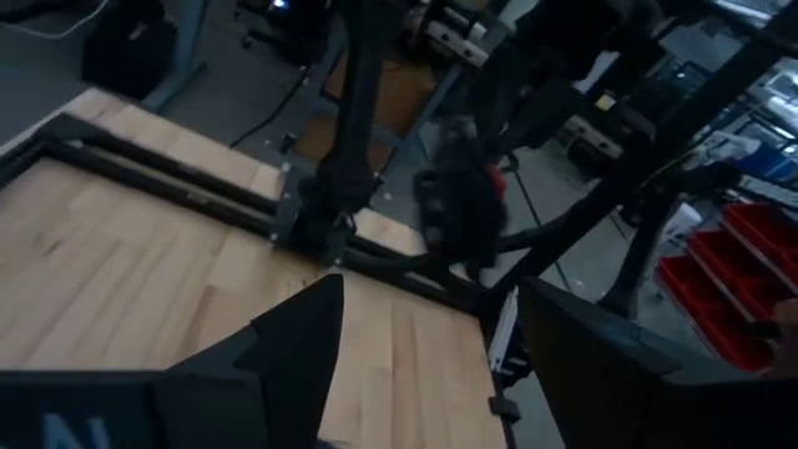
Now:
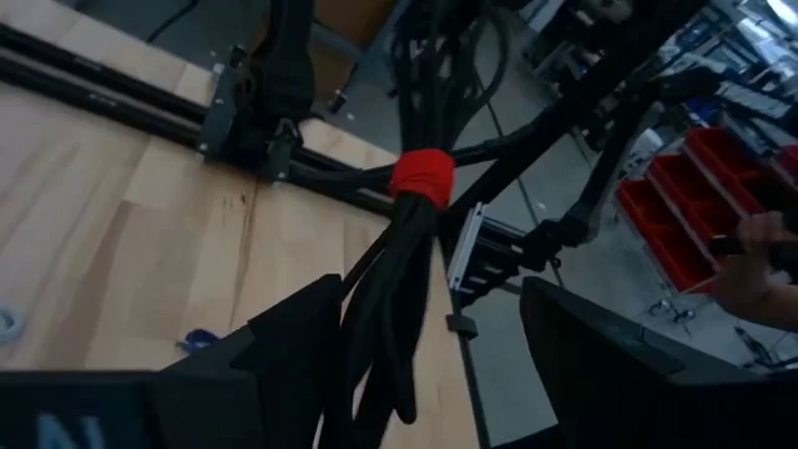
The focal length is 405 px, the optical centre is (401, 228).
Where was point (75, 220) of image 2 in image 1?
[171, 302]
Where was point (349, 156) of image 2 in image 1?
[397, 243]
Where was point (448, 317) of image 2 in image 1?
[490, 399]
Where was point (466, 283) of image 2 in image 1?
[507, 365]
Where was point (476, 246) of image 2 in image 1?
[516, 327]
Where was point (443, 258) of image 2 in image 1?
[483, 339]
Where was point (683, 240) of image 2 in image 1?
[736, 319]
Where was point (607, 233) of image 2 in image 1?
[650, 313]
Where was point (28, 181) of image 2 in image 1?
[138, 269]
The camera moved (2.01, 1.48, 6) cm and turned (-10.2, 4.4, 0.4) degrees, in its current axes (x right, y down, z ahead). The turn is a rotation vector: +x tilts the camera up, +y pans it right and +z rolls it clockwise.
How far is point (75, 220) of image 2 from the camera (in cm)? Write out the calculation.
Match in image 1: (171, 302)
Lens distortion: small
With the camera's turn undone = (171, 302) rotated by (10.2, -4.4, -0.4) degrees = (133, 233)
Shift in x = 133 - 75 = 58 px
Pixels from centre = 133 - 401 = -268 px
Depth = (focal length * move right - pixels from centre * move ahead) / shift = (405 * 2.01 - (-268) * 6) / 58 = (814.05 - (-1608)) / 58 = 2422.05 / 58 = 41.8 cm
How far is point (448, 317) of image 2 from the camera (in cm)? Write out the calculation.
Match in image 1: (490, 399)
Lens distortion: small
With the camera's turn undone = (490, 399) rotated by (10.2, -4.4, -0.4) degrees = (455, 317)
Shift in x = 455 - 448 = 7 px, too small to triangulate
Estimated depth ~ 63.5 cm
